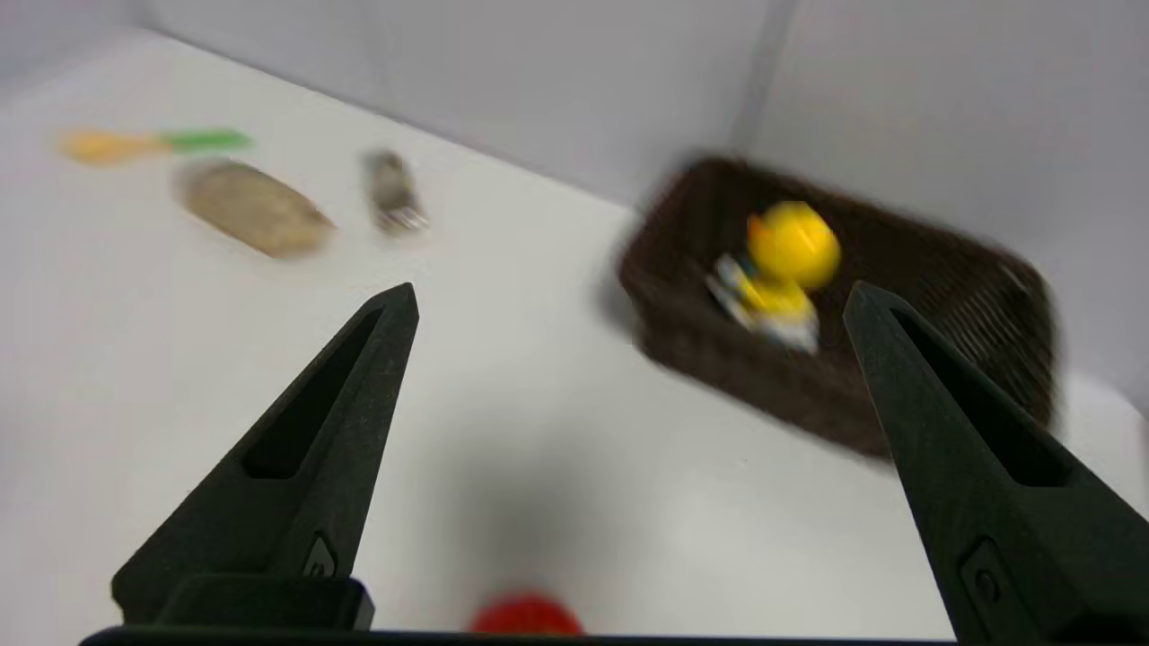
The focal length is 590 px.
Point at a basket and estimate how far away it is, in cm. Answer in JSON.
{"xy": [971, 285], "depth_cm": 48.7}
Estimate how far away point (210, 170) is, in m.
0.545
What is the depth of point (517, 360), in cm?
50.2
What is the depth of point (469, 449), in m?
0.448
